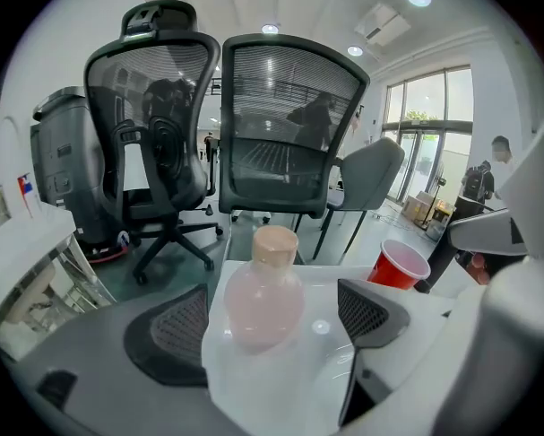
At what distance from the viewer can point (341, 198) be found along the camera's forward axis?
671 mm

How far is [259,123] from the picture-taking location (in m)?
0.401

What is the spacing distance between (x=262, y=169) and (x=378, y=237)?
5.153ft

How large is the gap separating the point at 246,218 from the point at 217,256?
0.538 metres

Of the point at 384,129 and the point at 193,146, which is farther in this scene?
the point at 384,129

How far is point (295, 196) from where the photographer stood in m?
0.533

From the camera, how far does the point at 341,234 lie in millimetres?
1250

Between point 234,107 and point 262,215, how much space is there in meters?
1.031

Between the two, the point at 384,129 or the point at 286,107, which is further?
the point at 384,129

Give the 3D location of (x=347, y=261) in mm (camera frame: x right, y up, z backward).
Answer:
(558, -323, -905)

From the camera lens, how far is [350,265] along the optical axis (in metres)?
0.873

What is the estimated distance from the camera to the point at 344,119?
394 millimetres

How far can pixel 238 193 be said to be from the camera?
49.3 cm

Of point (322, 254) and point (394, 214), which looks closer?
point (322, 254)

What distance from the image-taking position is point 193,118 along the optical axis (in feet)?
1.201

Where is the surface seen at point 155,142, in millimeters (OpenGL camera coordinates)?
(-417, 273, -359)

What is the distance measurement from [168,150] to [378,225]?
2.292m
